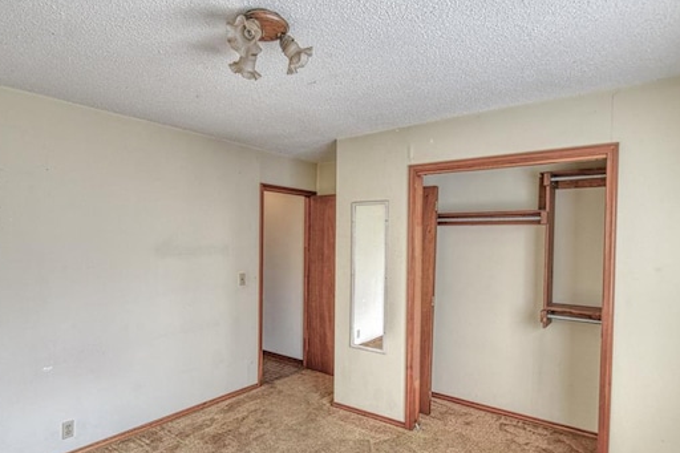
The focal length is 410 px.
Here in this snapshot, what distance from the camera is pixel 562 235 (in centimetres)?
335

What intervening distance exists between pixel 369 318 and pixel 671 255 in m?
2.04

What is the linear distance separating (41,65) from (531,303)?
3719 mm

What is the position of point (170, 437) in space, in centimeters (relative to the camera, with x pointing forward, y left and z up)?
(295, 125, -155)

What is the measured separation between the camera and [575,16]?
169cm

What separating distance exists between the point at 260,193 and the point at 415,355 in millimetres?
2110

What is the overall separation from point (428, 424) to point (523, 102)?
8.18ft

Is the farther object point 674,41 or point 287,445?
point 287,445

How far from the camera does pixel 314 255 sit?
186 inches

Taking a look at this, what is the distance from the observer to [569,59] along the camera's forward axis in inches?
82.0

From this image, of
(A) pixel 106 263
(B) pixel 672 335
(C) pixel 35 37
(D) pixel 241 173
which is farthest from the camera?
(D) pixel 241 173

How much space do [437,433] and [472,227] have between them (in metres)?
1.74

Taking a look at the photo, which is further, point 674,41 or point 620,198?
point 620,198

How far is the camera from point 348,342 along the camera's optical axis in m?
3.57

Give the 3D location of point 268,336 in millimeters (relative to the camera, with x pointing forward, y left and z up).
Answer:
(5217, 917, -1412)

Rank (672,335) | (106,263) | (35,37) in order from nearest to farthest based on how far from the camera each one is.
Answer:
(35,37), (672,335), (106,263)

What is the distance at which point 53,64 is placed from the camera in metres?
2.08

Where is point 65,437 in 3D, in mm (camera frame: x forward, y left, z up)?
(2618, 1815, -1396)

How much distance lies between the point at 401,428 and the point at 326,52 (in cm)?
276

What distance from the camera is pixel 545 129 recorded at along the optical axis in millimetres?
2725

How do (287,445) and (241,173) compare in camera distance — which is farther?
(241,173)

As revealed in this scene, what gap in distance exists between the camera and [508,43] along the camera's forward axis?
1905 mm

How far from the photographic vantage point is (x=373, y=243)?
3.49 m
